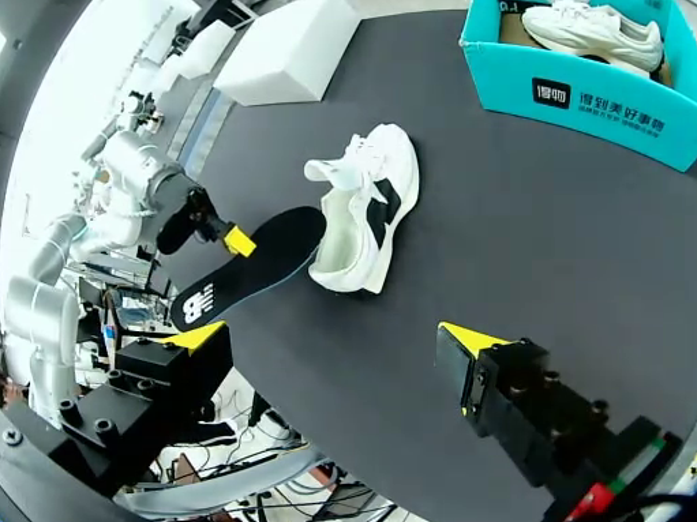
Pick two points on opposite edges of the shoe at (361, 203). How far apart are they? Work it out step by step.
Real span: about 23.9 cm
Edge pixels: (361, 136), (361, 288)
Apparent span = 288 - 136 = 152 px
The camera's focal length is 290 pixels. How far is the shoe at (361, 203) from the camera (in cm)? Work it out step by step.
Distance from the camera = focal length * real span / apparent span = 290 * 23.9 / 152 = 45.6 cm
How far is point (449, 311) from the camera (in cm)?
37.6
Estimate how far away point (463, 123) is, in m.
0.432
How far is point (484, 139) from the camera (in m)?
0.404
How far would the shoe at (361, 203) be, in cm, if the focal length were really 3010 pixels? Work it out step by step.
Distance from the camera = focal length * real span / apparent span = 3010 * 23.9 / 152 = 473.3 cm
